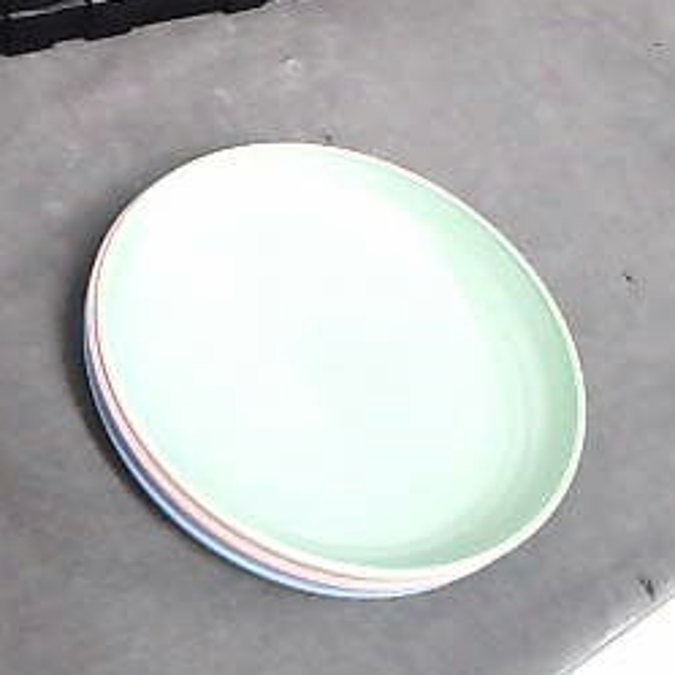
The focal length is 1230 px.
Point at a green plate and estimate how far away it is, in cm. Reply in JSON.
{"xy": [342, 361], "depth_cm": 52.2}
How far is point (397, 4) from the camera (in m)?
0.678
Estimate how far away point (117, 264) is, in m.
0.490
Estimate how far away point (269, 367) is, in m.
0.506
